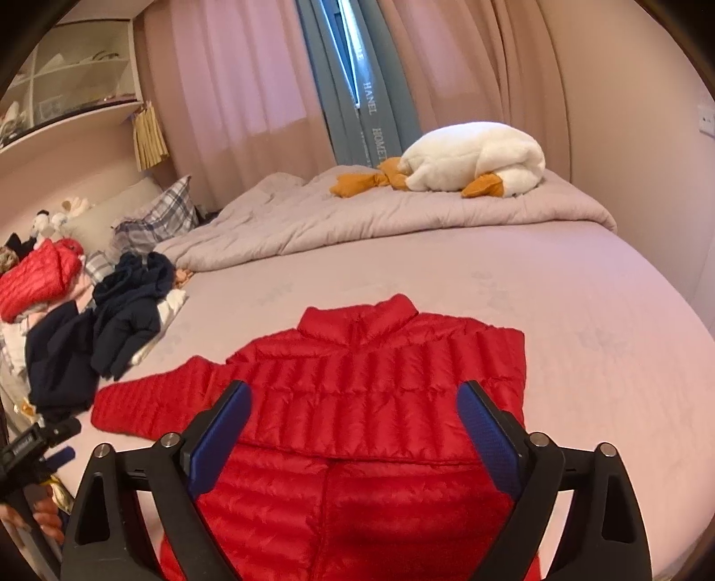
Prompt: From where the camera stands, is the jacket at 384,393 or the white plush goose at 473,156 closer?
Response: jacket

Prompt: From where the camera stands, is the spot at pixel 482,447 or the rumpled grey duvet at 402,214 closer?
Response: spot at pixel 482,447

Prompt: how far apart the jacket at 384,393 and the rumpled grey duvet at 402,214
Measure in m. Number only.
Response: 0.547

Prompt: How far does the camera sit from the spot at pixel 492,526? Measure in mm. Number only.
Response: 161

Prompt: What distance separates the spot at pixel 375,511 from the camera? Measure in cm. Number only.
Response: 20.0

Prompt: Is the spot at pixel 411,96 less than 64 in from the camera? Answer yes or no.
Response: Yes.

